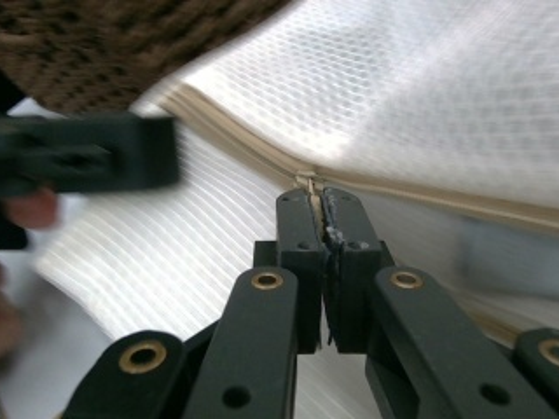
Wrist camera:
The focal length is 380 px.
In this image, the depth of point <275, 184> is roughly 11.7 cm.
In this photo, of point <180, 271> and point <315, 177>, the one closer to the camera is point <315, 177>.
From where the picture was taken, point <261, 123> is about 11.5 cm away.
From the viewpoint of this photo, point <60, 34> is 18.8 cm away.
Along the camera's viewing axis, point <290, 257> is 7.6 cm out.
